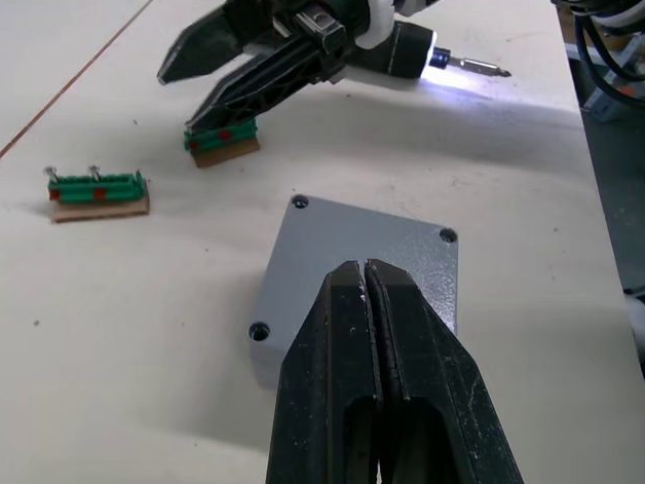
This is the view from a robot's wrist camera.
> Could you estimate how much farther pixel column 145, row 154 is from the camera than pixel column 394, row 269? Round it. Tell me briefly.
The gap is 0.17 m.
> How far into the scene is pixel column 538, row 181, counting from the camera? Round it. Tell me briefly.
0.28 m.
> Which sits further from the lens, pixel column 372, row 39 or pixel column 389, row 117? Tell me briefly.
Pixel column 389, row 117 is farther.
